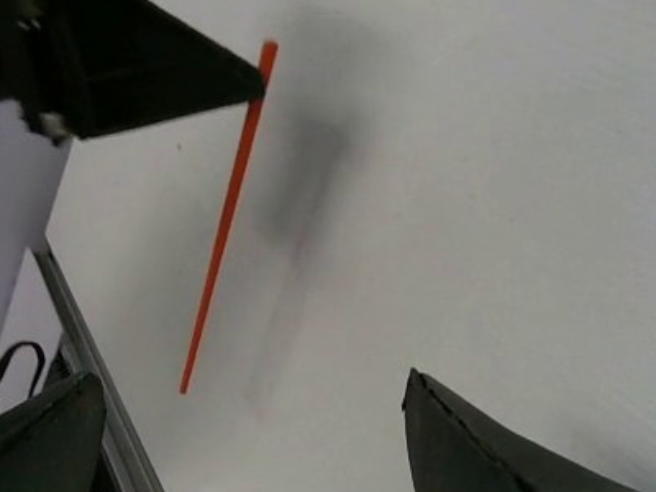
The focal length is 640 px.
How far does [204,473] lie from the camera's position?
41.4cm

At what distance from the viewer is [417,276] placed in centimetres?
30.9

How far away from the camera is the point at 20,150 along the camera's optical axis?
732 millimetres

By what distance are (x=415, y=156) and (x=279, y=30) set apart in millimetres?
165

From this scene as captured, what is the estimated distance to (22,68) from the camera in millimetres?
246

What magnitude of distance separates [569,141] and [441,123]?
0.222 ft

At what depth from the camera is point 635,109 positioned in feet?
0.81

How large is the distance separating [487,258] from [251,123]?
0.421 ft

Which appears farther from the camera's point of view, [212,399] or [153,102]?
[212,399]

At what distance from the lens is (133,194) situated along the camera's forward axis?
57.1 cm

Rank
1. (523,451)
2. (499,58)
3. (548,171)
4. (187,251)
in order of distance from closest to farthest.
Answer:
(523,451)
(548,171)
(499,58)
(187,251)

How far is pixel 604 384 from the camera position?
0.768ft

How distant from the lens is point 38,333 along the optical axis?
703mm

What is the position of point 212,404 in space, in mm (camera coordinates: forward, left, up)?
(421, 78, -107)

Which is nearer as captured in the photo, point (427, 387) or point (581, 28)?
point (427, 387)

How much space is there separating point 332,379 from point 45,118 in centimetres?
18.9

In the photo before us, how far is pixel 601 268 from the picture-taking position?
0.24 m

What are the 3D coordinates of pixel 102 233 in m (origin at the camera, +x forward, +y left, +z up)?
(0.616, 0.220, 0.012)

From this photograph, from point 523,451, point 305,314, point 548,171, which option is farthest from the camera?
point 305,314

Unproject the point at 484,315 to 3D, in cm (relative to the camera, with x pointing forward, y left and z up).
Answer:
(27.7, -6.6, -3.0)

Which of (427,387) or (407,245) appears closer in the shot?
(427,387)

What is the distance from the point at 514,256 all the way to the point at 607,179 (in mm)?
46

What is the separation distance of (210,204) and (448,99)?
20.9 centimetres
